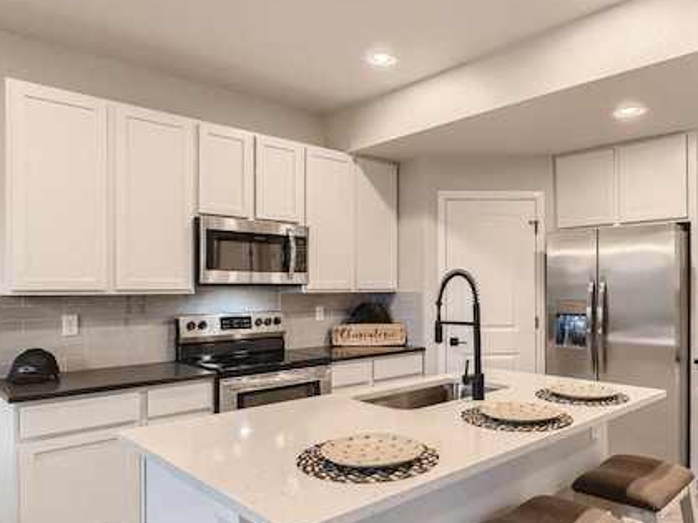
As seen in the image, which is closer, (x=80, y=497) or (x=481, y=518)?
(x=481, y=518)

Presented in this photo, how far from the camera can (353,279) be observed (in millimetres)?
4105

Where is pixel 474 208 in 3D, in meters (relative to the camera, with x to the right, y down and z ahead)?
(0.94, -0.39, 4.15)

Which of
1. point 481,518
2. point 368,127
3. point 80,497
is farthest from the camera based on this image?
point 368,127

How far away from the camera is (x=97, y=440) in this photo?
270cm

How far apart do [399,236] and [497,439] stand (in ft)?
9.70

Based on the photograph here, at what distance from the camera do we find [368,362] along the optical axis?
3782mm

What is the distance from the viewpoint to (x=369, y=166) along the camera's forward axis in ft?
13.9

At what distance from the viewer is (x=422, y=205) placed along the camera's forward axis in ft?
13.9

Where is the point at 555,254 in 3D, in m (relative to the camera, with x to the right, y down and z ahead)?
(1.45, -0.05, 3.82)

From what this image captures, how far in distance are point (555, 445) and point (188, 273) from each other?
2.21 meters

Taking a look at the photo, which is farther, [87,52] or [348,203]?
[348,203]

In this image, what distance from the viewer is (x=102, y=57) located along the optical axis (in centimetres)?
339

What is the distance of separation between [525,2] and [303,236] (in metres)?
1.95

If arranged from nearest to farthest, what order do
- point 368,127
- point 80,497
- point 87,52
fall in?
1. point 80,497
2. point 87,52
3. point 368,127

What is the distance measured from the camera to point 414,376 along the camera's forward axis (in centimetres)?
408

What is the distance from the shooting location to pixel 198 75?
3.62 meters

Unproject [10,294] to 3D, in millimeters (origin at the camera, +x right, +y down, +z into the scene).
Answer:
(-1581, 166, 2864)

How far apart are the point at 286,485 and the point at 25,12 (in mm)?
2718

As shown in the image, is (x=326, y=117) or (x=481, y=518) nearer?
(x=481, y=518)

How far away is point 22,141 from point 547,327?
3.26 meters

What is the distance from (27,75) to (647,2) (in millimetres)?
3038

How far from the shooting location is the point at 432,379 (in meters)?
2.39
